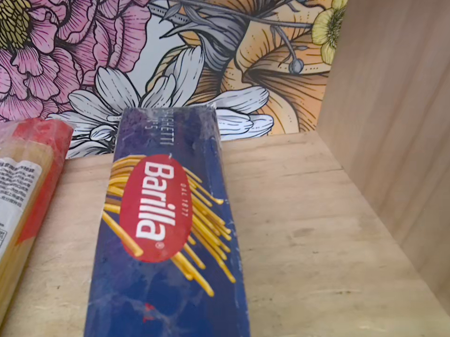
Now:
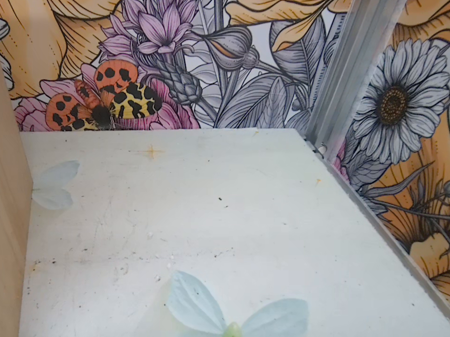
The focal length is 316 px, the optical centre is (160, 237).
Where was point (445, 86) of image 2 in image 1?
out of view
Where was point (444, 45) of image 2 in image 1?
out of view
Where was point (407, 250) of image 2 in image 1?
out of view
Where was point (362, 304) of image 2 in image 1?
out of view
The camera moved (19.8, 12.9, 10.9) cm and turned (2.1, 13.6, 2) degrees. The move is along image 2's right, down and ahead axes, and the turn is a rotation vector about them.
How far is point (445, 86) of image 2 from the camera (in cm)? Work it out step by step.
Match in image 1: out of view, so can't triangulate
Depth ≈ 29.9 cm
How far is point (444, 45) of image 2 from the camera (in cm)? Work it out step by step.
Match in image 1: out of view, so can't triangulate
Depth ≈ 29.8 cm
